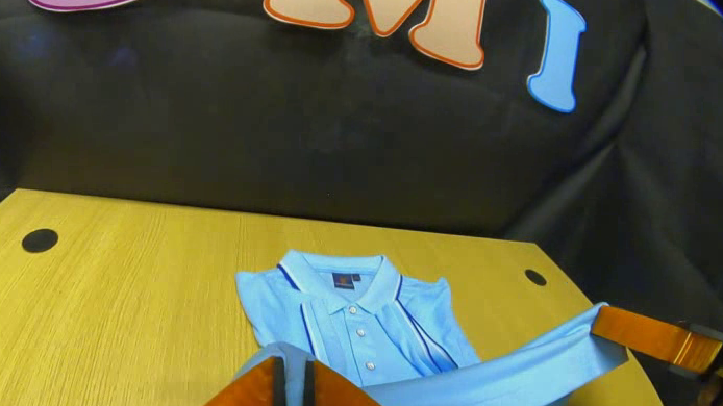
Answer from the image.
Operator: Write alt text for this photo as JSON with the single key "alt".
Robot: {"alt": "A robot gripper holding out the sleeve of a light blue polo shirt on a wooden table"}
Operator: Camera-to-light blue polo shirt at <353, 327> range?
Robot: 13 in.
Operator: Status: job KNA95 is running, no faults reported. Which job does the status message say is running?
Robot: The status message says job KNA95 is running.
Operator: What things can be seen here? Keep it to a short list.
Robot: polo shirt, table, black cloth, colourful letters, orange gripper parts
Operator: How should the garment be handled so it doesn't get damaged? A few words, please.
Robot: grip the fabric gently, don't overstretch
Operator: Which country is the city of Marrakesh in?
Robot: Marrakesh is in Morocco.
